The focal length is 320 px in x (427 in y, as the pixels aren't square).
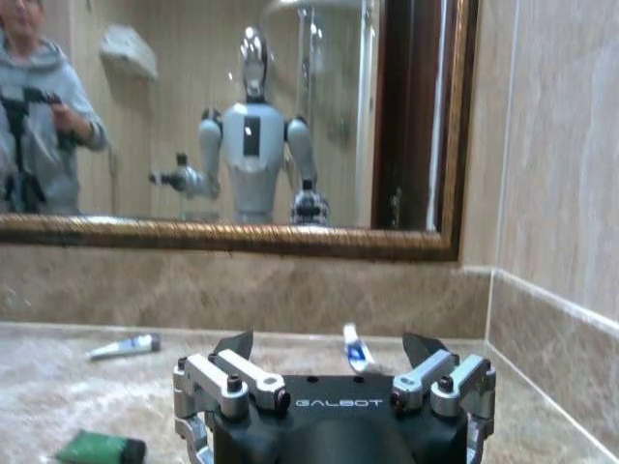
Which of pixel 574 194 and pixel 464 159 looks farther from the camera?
pixel 464 159

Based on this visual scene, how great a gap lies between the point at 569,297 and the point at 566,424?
14.7 cm

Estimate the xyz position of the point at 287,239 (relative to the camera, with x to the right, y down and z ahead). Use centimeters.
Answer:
(-5.0, 0.1, 65.2)

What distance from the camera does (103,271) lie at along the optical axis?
2.148ft

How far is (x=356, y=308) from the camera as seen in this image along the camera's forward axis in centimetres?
68.0

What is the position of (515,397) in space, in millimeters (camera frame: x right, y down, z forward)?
(337, 197, 515)

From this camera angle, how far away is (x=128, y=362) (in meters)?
0.56

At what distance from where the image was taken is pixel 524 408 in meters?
0.49

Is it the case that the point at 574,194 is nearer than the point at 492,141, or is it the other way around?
the point at 574,194

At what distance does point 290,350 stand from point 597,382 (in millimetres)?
479

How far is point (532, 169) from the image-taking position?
590 mm

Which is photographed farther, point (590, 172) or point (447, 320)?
point (447, 320)

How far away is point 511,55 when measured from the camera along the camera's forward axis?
651 mm

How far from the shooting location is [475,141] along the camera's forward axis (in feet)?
2.19

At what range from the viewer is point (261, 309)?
675 mm

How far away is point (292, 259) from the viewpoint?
0.67m

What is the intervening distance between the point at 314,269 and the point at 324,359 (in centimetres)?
14.3

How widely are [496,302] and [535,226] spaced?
146mm

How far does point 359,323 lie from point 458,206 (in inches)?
11.10

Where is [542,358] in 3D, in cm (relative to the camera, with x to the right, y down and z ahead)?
(39.2, 15.2, 53.1)

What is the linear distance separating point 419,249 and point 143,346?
22.03 inches
